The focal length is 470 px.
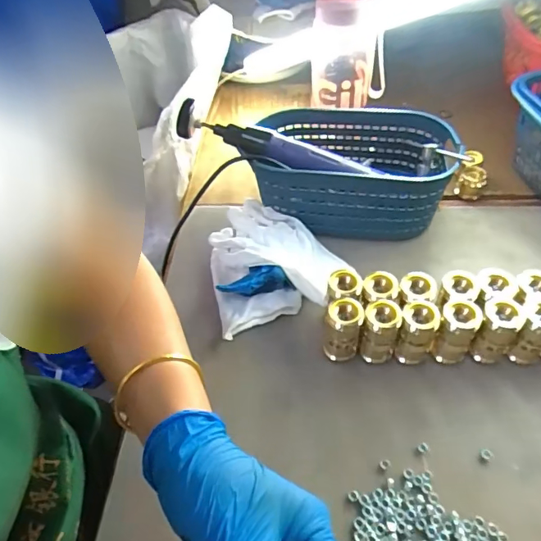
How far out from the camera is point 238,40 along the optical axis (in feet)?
2.460

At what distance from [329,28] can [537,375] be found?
44.0 cm

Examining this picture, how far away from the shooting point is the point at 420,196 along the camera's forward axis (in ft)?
1.609

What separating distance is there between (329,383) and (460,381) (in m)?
0.118

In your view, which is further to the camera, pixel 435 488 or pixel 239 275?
pixel 239 275

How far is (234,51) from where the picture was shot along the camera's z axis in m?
0.780

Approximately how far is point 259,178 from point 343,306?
182mm

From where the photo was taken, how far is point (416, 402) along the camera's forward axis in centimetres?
41.1

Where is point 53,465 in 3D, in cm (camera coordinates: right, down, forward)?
(-16.3, 14.7, 35.3)

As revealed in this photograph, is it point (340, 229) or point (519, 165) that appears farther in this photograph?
point (519, 165)

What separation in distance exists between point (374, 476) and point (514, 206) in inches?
14.72

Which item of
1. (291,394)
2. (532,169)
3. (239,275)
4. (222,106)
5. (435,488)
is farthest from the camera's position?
(222,106)

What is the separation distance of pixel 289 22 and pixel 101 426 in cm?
61.6

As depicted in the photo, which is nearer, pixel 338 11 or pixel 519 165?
pixel 338 11

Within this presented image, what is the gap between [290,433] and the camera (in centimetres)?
39.3

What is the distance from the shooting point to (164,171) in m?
0.597

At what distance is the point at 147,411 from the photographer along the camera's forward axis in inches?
11.89

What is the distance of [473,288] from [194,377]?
0.258m

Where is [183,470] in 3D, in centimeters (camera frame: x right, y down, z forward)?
(-4.7, 10.7, 25.1)

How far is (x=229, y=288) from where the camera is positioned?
0.469 m

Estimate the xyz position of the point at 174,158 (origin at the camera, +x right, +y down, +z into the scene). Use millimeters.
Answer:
(-121, -140, 589)

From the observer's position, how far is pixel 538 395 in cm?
41.4

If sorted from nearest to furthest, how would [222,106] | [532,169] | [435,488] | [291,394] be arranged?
[435,488]
[291,394]
[532,169]
[222,106]
